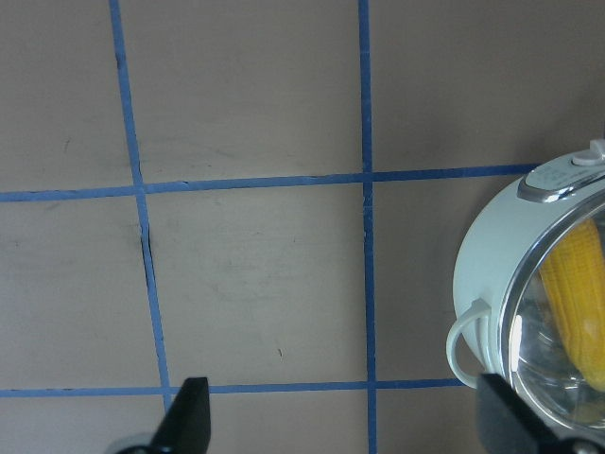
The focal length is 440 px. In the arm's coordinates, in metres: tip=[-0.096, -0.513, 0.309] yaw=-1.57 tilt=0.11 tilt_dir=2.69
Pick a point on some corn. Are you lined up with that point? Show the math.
Corn: pixel (572, 271)
Where the gripper would land: (330, 224)
Offset right in the picture ≈ 0.205 m
Offset up in the picture ≈ -0.025 m
Picture right, in the arm's axes = (cos(yaw), sin(yaw)) = (cos(-1.57), sin(-1.57)) = (0.001, -1.000)
Picture up, in the arm's axes = (-sin(yaw), cos(yaw)) = (1.000, 0.001)
Move = offset right × picture right + offset up × picture up = 0.205 × (0.001, -1.000) + (-0.025) × (1.000, 0.001) = (-0.025, -0.205) m
New position = tip + move = (-0.096, -0.513) + (-0.025, -0.205) = (-0.121, -0.718) m
Distance to move = √((-0.025)² + (-0.205)²) = 0.207 m
Lined up (within 0.02 m)? 0.207 ≥ 0.02, so no
